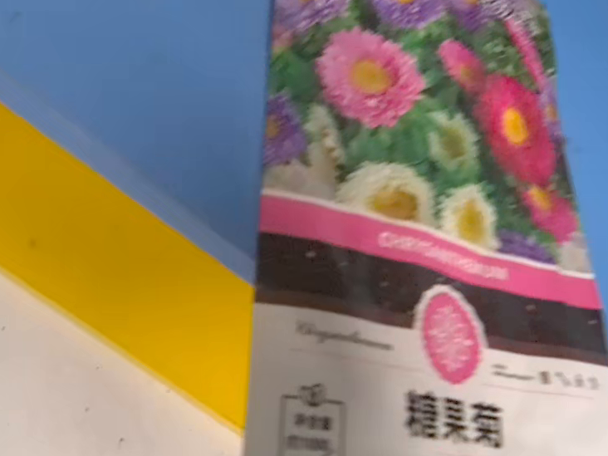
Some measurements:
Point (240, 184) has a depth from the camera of 13.6 centimeters.
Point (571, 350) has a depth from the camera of 16.9 centimeters.
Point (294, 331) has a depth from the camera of 12.3 centimeters.
